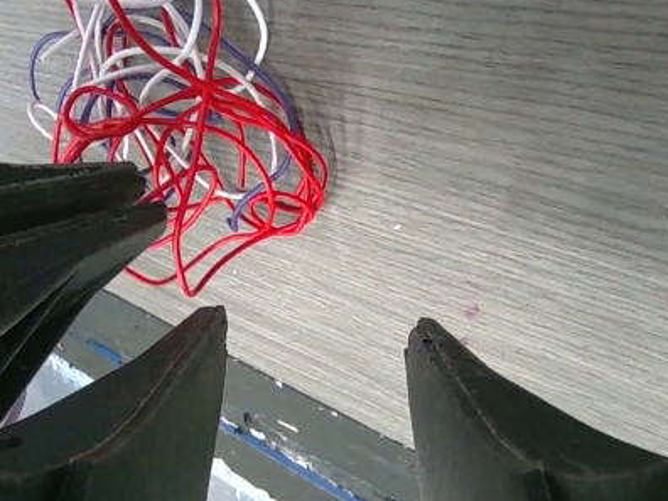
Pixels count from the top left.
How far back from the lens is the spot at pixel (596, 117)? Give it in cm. 14.1
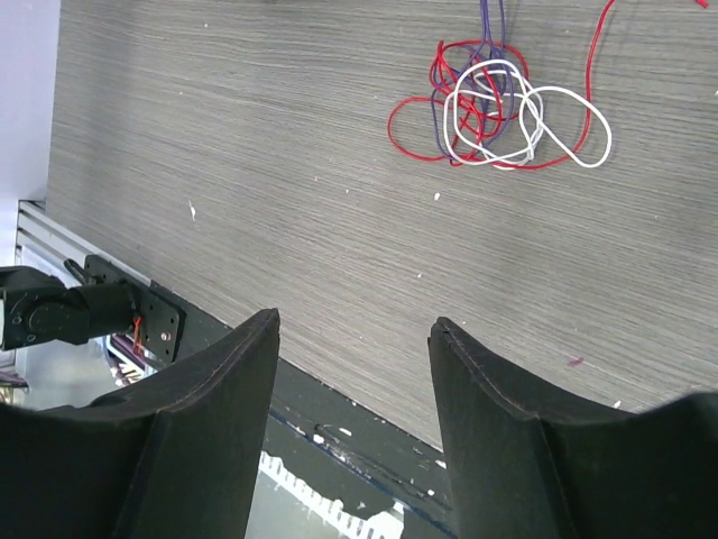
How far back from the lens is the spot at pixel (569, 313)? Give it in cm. 29.1
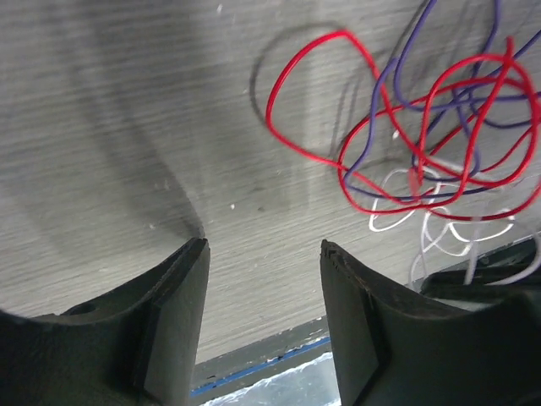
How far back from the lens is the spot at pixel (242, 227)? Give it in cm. 15.7
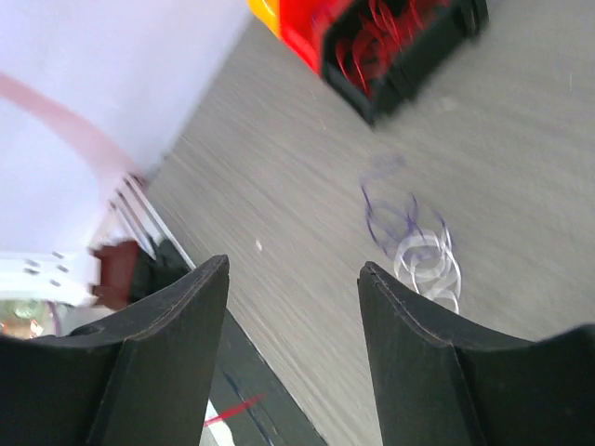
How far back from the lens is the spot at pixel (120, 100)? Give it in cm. 66.1
